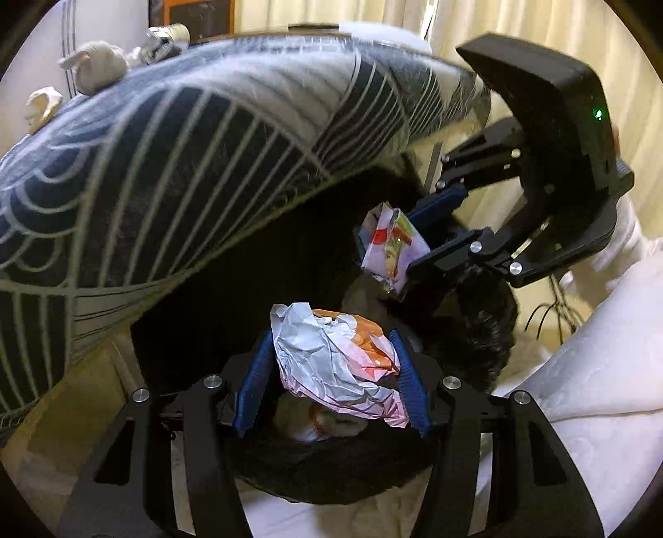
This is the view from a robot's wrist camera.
Which one is deeper in the image, the spot at (x=244, y=178) or the spot at (x=541, y=217)? Reply in plain English. The spot at (x=541, y=217), I'd say.
camera to the spot at (x=274, y=194) distance pls
Reply in plain English. Close to 105 mm.
what is distance of the spot at (x=524, y=141) to the camera
Reply in plain English. About 119 mm.
Quick check: how far is the spot at (x=304, y=333) from the spot at (x=247, y=213)? Reply in plain English. About 55 mm, straight-line.
